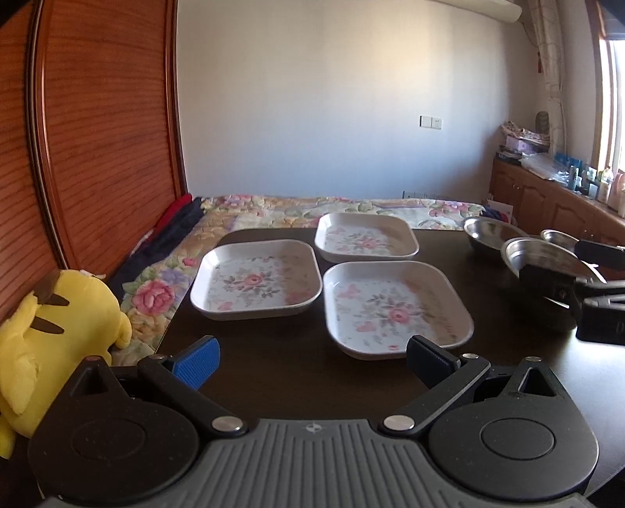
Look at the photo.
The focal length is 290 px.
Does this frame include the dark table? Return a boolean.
True
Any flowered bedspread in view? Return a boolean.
True
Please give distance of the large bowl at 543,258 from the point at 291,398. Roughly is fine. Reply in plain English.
The 3D distance between the large bowl at 543,258 and the point at 291,398 comes to 15in.
